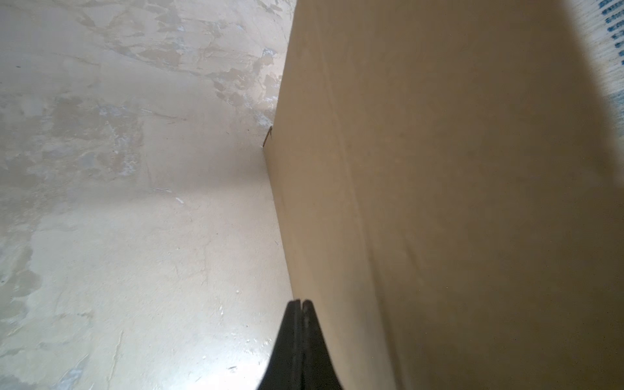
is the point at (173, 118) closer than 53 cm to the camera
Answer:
yes
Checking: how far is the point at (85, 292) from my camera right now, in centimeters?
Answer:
19.6 cm or so.
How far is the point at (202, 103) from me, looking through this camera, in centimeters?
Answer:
Looks like 26.6 cm.
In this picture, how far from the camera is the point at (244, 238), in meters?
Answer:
Somewhere near 0.255 m.
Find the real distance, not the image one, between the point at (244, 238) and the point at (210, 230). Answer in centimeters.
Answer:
Just about 3.8 cm.
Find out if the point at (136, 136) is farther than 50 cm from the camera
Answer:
no
